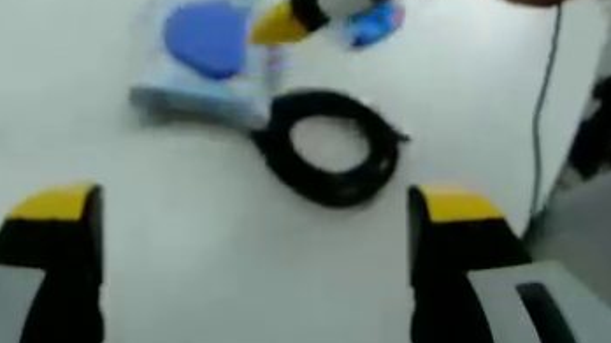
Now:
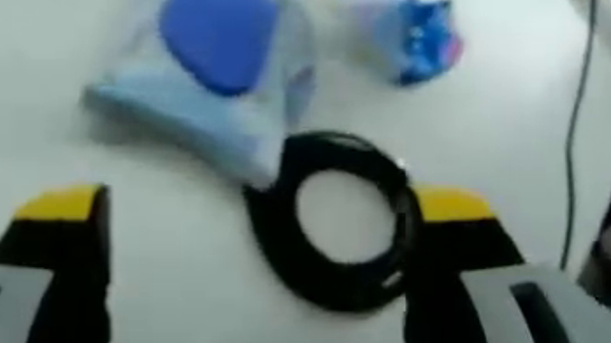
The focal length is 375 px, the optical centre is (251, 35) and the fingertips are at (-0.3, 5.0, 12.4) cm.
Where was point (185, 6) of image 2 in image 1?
[179, 23]
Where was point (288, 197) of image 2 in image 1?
[284, 136]
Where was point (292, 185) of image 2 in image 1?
[285, 128]
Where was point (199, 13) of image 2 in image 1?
[191, 26]
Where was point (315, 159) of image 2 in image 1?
[299, 110]
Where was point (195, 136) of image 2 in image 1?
[214, 107]
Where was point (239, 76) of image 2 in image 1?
[231, 64]
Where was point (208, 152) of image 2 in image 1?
[223, 116]
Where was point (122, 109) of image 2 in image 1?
[157, 99]
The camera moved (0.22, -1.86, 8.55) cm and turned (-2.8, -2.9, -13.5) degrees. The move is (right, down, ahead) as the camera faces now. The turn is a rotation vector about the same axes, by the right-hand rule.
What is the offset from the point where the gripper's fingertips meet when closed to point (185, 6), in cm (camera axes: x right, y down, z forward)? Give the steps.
Same point in image 1: (179, 23)
Lens distortion: small
With the camera's turn undone = (179, 23) rotated by (2.8, 2.9, 13.5) degrees = (205, -9)
Shift in x = 205 − 185 = 20 px
Pixels from centre = 205 − 251 = -46 px
Depth = (focal length × move right − pixels from centre × move ahead) / shift = (375 × 0.22 − (-46) × 8.55) / 20 = (82.5 − (-393.3)) / 20 = 475.8 / 20 = 23.8 cm
Right of the camera = (x − centre x) × depth / focal length = (185 − 251) × 23.8 / 375 = -4.2 cm
Down from the camera = (y − centre y) × depth / focal length = (6 − 35) × 23.8 / 375 = -1.8 cm
From the fingertips = (right, down, depth) − fingertips = (-4.2, -1.8, 23.8) − (-0.3, 5.0, 12.4) = (-3.9, -6.8, 11.4) cm
Would closing now pinch that exact spot? no
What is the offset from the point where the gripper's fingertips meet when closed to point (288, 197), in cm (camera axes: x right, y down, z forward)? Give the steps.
Same point in image 1: (284, 136)
Lens distortion: too large to triangulate
Estimated depth ≈ 17.4 cm
Right of the camera ≈ 1.8 cm
Down from the camera ≈ 8.1 cm
From the fingertips = (right, down, depth) − fingertips = (1.8, 8.1, 17.4) − (-0.3, 5.0, 12.4) = (2.1, 3.1, 5.0) cm
Would closing now pinch that exact spot? no
